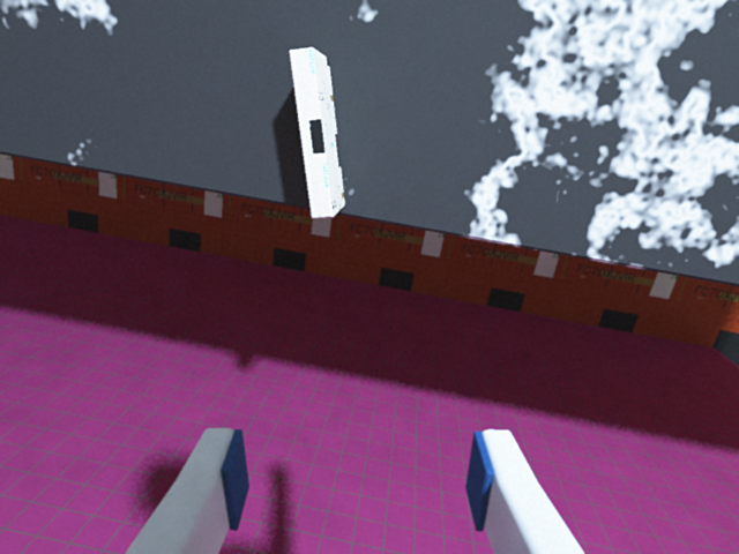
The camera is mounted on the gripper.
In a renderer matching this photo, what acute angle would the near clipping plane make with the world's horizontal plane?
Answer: 19°.
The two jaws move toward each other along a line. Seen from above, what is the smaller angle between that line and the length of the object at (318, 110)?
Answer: 83°.
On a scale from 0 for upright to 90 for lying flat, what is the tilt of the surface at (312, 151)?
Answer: 90°.
